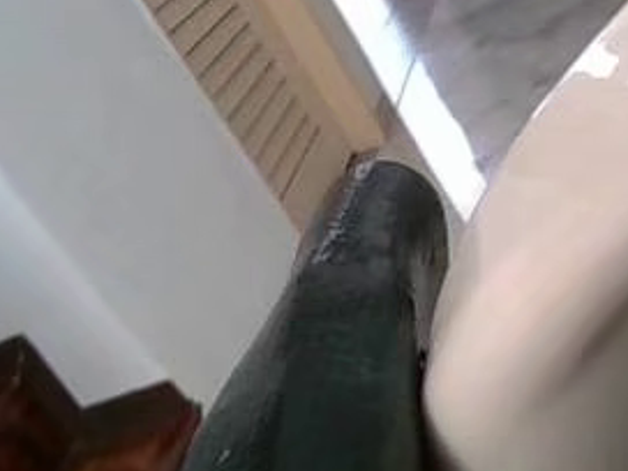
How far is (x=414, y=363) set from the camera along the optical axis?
0.201 feet

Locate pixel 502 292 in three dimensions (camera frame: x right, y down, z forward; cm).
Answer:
(1.2, 0.3, 5.7)

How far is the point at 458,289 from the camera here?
6.1 centimetres

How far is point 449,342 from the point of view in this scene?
0.059 m

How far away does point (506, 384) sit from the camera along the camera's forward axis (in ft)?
0.186

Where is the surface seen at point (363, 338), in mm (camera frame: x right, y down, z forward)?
(3, 6, 59)

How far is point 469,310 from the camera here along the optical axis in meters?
0.059

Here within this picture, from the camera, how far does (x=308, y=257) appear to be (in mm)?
72

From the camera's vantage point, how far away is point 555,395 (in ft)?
0.185

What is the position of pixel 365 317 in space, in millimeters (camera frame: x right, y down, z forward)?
(3, 5, 61)

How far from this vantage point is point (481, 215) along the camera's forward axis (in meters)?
0.064

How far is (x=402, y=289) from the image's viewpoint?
0.066 m
